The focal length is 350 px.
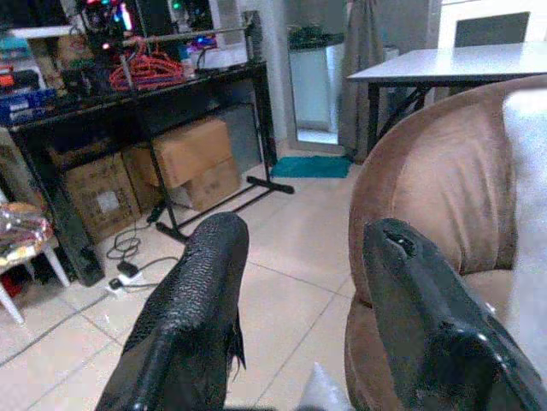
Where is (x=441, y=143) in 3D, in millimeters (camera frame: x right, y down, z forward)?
(316, -117, 668)

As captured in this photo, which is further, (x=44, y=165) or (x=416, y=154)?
(x=44, y=165)

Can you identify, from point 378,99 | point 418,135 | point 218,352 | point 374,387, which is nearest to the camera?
point 218,352

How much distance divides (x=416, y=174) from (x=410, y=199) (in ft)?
0.17

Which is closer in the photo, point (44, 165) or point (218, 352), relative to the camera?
point (218, 352)

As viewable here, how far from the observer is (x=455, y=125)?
2.254 feet

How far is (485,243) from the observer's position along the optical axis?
0.71 m

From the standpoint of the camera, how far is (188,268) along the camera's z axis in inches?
2.71

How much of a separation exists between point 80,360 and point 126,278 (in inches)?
13.48

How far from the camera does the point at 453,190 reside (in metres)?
0.66

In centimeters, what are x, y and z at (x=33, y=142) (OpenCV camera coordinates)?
(-84.1, -21.3, 118.9)

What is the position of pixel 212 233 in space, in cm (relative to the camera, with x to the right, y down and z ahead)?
(-1.5, 0.7, 8.3)

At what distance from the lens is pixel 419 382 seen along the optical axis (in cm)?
6.6

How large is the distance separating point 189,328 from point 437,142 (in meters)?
0.70

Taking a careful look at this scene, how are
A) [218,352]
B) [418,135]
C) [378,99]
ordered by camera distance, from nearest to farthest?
[218,352]
[418,135]
[378,99]

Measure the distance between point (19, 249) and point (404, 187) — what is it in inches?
51.32

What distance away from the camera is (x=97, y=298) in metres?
1.36

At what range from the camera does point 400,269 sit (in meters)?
0.07

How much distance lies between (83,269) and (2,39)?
1.03 meters

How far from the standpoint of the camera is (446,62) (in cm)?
106.8

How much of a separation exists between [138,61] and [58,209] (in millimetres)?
642

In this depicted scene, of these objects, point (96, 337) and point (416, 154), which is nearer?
point (416, 154)

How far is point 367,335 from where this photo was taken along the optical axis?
63.5cm
